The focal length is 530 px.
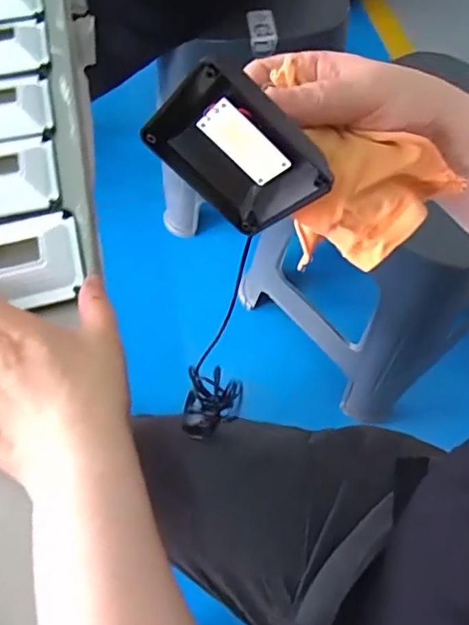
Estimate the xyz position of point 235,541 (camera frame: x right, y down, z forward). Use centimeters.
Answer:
(0.0, 18.7, 45.9)

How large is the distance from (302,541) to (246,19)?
0.761 m

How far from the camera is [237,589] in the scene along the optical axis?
46.2cm

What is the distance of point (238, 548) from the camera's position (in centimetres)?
45.7

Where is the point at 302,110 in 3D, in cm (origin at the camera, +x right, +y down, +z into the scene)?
(3.3, -10.0, 25.5)

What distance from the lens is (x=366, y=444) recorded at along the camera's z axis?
1.522 feet

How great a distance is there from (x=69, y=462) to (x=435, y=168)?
0.769 ft

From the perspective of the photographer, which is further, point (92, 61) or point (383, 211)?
point (92, 61)

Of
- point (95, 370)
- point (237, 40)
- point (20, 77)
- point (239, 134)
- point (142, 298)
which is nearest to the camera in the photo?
point (239, 134)

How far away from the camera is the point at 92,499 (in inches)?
9.12

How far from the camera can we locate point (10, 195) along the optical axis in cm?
34.8

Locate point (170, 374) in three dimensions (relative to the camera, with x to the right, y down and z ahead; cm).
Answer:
(-12.4, 11.7, 103.5)

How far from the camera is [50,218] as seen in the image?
34.5cm

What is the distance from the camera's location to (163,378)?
103.1 centimetres

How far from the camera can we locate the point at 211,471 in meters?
0.471

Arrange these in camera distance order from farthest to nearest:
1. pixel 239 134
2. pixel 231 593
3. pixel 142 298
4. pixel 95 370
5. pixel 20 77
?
pixel 142 298
pixel 231 593
pixel 20 77
pixel 95 370
pixel 239 134

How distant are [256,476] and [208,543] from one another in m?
0.071

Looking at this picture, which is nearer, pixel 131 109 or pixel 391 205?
pixel 391 205

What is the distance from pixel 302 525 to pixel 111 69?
733 millimetres

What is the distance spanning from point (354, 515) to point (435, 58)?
2.350 ft

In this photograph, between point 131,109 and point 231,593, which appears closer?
point 231,593

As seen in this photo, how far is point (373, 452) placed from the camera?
452 mm

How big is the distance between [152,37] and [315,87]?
673mm
